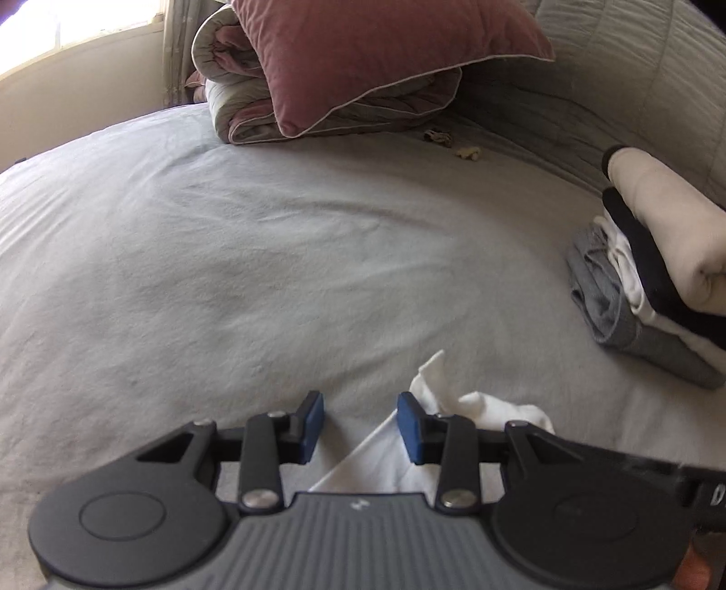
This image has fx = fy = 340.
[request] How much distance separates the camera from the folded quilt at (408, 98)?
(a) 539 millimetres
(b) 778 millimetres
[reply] (a)
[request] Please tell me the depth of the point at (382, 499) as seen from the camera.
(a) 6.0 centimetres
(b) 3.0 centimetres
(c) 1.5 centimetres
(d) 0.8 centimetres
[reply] (a)
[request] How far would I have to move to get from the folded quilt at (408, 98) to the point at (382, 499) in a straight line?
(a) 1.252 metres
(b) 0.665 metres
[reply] (b)
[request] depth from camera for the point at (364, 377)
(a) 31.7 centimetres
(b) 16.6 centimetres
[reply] (b)
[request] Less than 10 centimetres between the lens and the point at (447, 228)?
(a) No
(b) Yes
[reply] (a)
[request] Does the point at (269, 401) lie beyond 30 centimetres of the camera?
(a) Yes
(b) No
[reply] (b)
